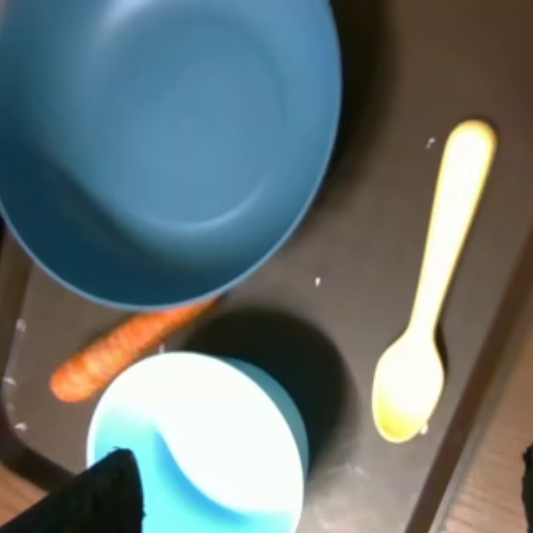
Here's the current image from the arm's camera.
Is the black tray at column 517, row 63 within a radius of 21 inches around the gripper fingertips? Reply YES or NO.
Answer:
YES
how far is the spoon at column 410, row 372 off the gripper centerline, left or right, in inches?
Answer:
right by 1.7
How far is the spoon at column 410, row 372 from where the picture was taken, in inches? Just the number.
Answer:
10.8
